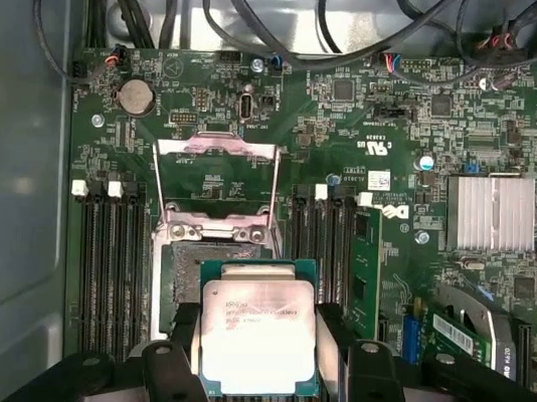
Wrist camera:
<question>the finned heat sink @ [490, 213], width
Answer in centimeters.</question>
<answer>About 4.6 centimeters.</answer>
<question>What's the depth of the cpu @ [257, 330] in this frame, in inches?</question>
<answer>About 5.9 inches.</answer>
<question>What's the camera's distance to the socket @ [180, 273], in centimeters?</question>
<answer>About 23.2 centimeters.</answer>
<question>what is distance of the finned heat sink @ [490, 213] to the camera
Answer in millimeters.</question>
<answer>About 221 millimeters.</answer>
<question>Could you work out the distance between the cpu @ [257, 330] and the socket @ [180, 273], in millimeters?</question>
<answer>About 92 millimeters.</answer>
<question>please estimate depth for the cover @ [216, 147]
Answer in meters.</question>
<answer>About 0.236 meters.</answer>
